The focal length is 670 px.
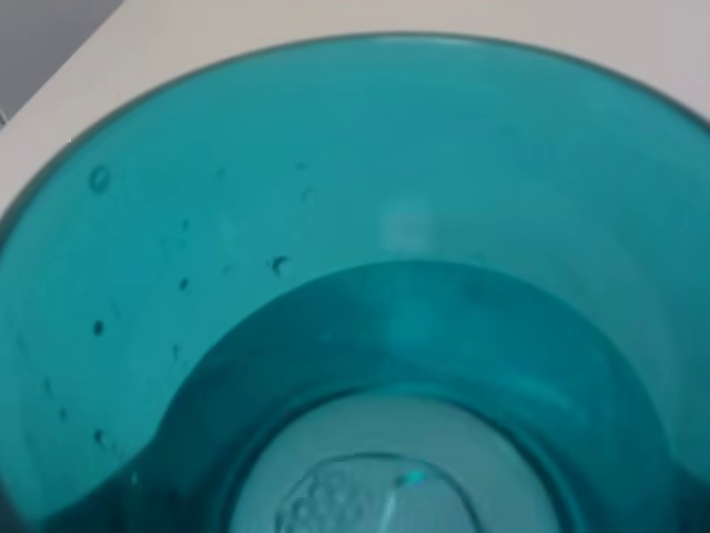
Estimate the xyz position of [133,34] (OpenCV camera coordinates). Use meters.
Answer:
(-0.152, -0.157, 0.471)

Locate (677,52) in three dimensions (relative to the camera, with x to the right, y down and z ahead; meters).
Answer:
(0.172, -0.111, 0.362)

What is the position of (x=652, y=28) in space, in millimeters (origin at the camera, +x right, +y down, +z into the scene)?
(169, -132, 385)

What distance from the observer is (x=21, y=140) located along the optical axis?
1.250ft

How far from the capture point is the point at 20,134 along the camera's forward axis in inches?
15.17

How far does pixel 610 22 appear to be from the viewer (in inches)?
15.64

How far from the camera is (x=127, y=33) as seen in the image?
18.62 inches

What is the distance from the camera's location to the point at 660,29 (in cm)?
38.3

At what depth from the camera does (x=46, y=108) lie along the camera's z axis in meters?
0.405

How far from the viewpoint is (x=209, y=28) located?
464 mm

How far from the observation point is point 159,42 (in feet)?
1.495

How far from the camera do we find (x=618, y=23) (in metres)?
0.395
